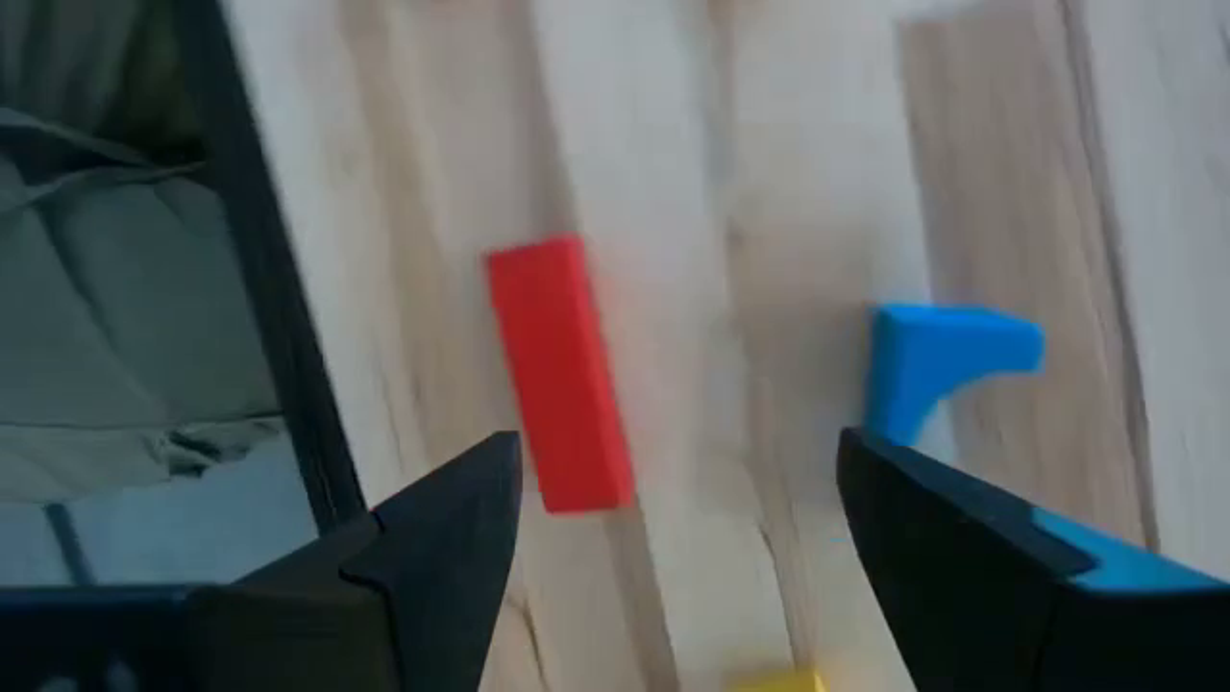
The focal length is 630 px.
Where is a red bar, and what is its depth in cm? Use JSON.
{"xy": [560, 379], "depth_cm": 17.5}
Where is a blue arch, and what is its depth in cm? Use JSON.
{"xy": [942, 360], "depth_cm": 13.4}
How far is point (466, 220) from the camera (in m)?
0.179
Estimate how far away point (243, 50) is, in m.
0.185
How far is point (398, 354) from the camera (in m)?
0.193
